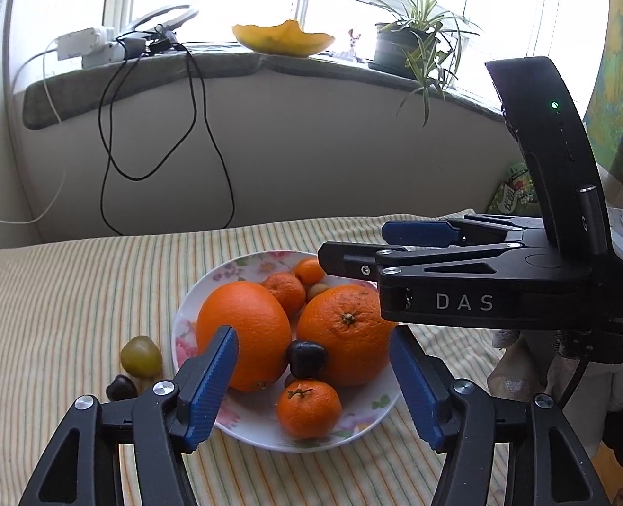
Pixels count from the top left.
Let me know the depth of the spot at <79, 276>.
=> It's about 236mm away.
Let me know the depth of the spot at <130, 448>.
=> It's about 137mm away.
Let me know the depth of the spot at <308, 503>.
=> It's about 133mm away.
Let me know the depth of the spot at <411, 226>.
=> It's about 200mm away.
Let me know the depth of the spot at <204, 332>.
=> It's about 169mm away.
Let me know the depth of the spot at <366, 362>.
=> It's about 173mm away.
